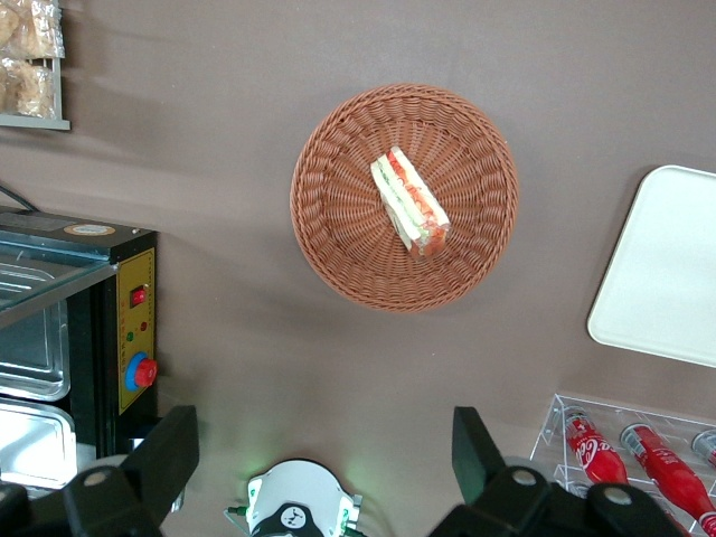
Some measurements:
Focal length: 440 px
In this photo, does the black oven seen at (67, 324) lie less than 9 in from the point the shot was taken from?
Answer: no
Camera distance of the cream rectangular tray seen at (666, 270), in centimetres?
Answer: About 61.6 cm from the camera.
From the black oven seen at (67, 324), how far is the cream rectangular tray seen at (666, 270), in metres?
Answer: They're about 0.822 m apart.
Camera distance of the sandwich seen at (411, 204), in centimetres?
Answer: About 51.3 cm.
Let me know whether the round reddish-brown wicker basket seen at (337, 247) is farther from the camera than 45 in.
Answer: no
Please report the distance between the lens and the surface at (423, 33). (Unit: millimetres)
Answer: It's 551 mm away.
